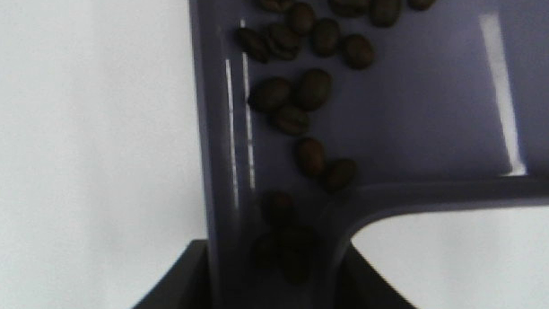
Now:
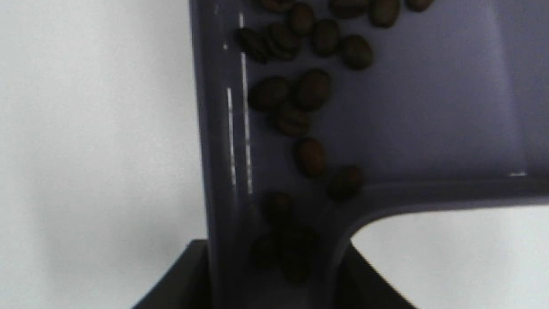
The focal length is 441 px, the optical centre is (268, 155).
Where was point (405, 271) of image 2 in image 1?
[486, 254]
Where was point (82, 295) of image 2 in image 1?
hidden
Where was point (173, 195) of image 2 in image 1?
hidden
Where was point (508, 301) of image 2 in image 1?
out of view
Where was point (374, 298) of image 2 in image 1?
on the gripper
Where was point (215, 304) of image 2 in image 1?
on the gripper
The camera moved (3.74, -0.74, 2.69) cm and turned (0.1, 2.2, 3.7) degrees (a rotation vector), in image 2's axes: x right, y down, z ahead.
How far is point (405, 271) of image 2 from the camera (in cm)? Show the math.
Match in image 1: (486, 254)
Lens distortion: small
Corrected for the turn = (486, 254) rotated by (-0.1, -2.2, -3.7) degrees = (471, 240)
Disparity in x = 471 − 405 = 66 px
Pixels from centre = 471 − 268 = 203 px
Depth = (focal length × move right − pixels from centre × move ahead) ÷ disparity = (441 × 3.74 − 203 × 2.69) ÷ 66 = (1649.34 − 546.07) ÷ 66 = 1103.27 ÷ 66 = 16.7 cm
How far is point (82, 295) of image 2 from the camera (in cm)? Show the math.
Match in image 1: hidden, so can't triangulate
Depth ≈ 16.3 cm
